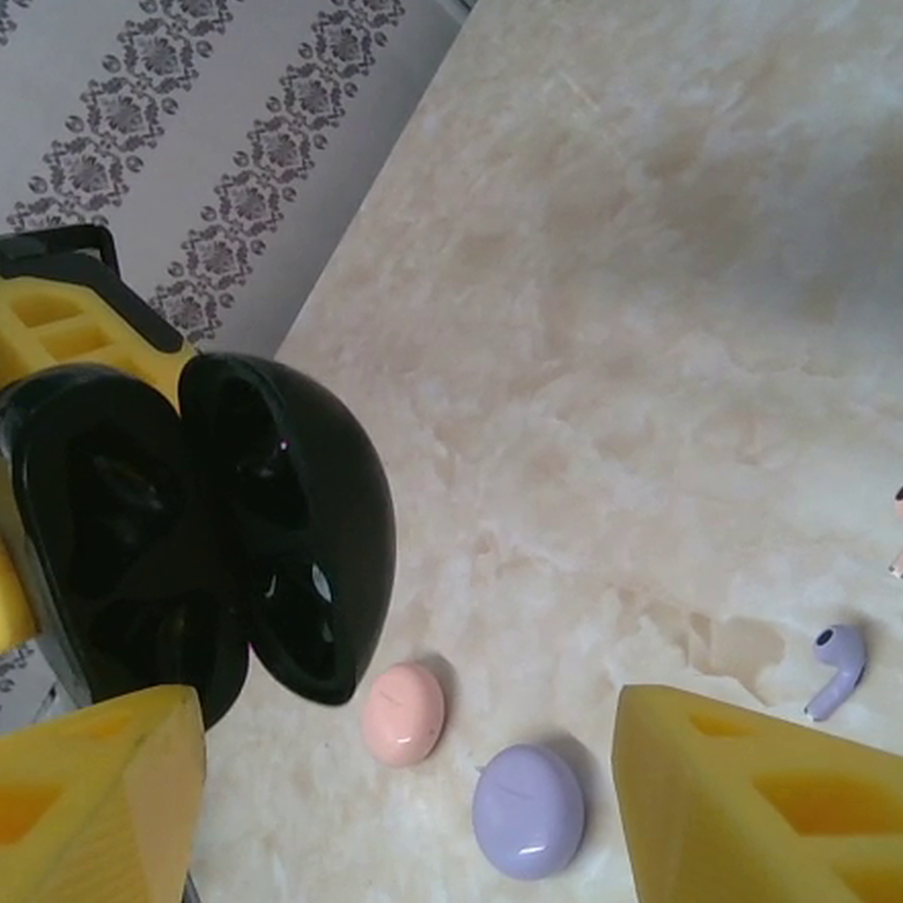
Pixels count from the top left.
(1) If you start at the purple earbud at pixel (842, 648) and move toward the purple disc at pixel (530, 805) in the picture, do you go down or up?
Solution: down
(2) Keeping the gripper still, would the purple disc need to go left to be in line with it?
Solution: yes
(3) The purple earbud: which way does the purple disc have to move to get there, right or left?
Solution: right
